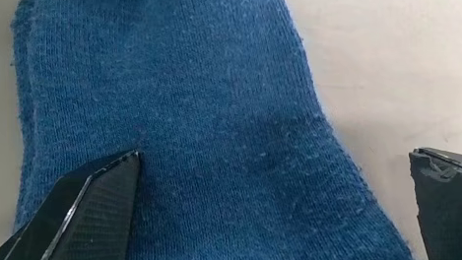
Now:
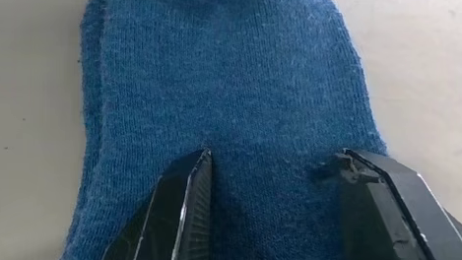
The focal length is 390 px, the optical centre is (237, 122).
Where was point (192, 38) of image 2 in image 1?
[122, 36]
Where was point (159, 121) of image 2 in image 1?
[89, 127]
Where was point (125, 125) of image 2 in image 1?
[53, 135]
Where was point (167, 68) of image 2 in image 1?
[97, 70]
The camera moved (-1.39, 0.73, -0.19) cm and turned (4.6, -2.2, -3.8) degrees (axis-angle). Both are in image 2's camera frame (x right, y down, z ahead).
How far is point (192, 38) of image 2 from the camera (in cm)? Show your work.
In image 1: (122, 36)
Lens distortion: small
With the camera's turn undone = (122, 36) rotated by (-4.6, 2.2, 3.8) degrees = (144, 62)
Parallax in x = 144 − 192 = -48 px
Pixels from centre = 144 − 237 = -93 px
Depth = (focal length × move right − pixels from centre × move ahead) / parallax = (390 × (-1.39) − (-93) × (-0.19)) / (-48) = (-542.1 − 17.67) / (-48) = -559.77 / (-48) = 11.7 cm
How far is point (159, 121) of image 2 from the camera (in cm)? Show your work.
In image 1: (89, 127)
Lens distortion: small
With the camera's turn undone = (89, 127) rotated by (-4.6, 2.2, 3.8) degrees = (104, 149)
Parallax in x = 104 − 159 = -55 px
Pixels from centre = 104 − 237 = -133 px
Depth = (focal length × move right − pixels from centre × move ahead) / parallax = (390 × (-1.39) − (-133) × (-0.19)) / (-55) = (-542.1 − 25.27) / (-55) = -567.37 / (-55) = 10.3 cm
